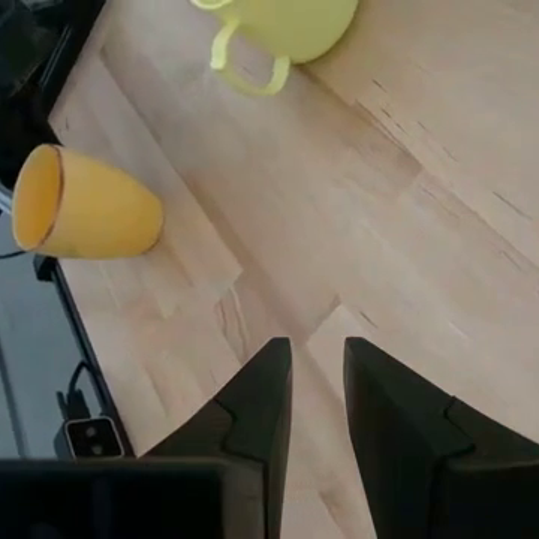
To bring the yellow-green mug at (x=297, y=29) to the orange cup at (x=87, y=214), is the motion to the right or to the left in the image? left
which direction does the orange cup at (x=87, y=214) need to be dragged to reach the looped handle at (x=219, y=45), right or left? right
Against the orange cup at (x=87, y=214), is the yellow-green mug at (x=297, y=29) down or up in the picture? up
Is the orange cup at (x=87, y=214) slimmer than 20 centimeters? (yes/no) yes
